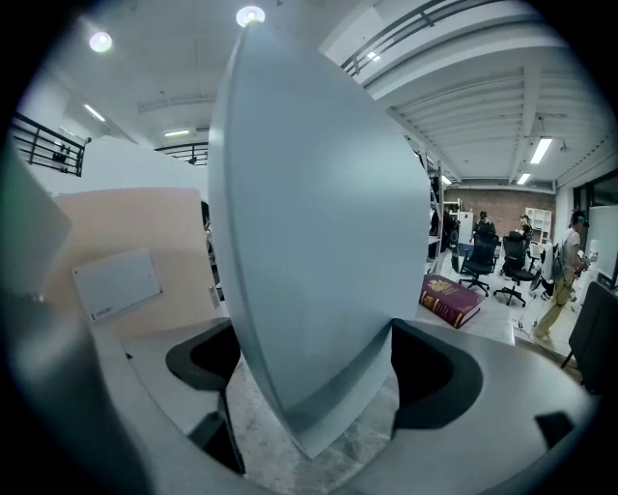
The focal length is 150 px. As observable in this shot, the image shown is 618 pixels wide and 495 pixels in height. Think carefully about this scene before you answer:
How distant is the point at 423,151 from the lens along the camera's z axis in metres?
1.00

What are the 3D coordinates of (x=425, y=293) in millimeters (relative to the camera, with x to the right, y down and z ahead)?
(338, 132, 361)

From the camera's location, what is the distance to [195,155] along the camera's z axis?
3463 mm

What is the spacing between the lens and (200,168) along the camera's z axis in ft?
8.07

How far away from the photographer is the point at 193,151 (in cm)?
333.0

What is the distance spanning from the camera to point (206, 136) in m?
5.06

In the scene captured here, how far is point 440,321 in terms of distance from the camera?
0.30m

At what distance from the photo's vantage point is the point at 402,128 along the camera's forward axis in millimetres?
1650

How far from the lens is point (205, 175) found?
2.55m

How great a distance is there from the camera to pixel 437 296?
1.085ft
